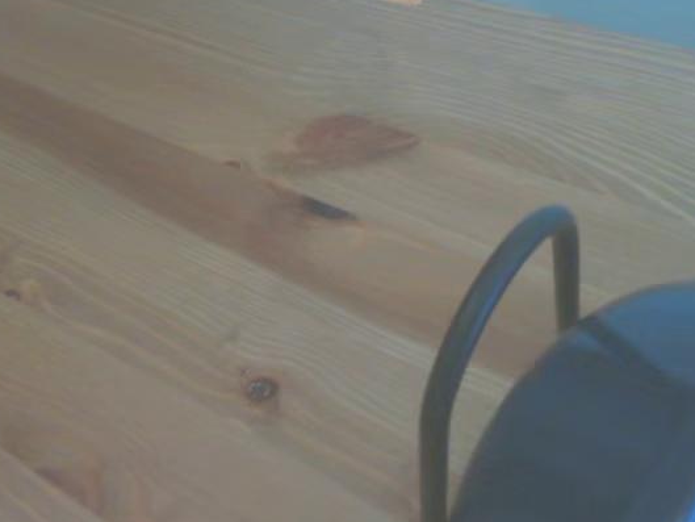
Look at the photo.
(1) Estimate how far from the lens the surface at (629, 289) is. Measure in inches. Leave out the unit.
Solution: 10.8
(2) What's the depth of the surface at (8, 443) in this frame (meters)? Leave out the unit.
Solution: 0.273
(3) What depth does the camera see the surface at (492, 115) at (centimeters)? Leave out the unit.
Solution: 33.1
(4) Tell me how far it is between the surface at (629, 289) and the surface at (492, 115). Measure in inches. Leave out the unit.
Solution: 3.8
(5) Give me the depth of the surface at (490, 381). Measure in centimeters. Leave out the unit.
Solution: 26.1
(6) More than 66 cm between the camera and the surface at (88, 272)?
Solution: no
